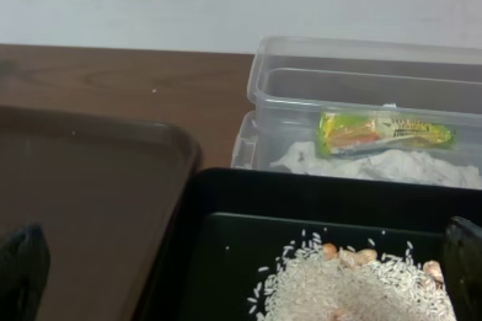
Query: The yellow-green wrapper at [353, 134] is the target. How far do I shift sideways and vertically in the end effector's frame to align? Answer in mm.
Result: right: 109 mm / down: 106 mm
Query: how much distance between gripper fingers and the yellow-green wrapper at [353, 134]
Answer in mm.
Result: around 301 mm
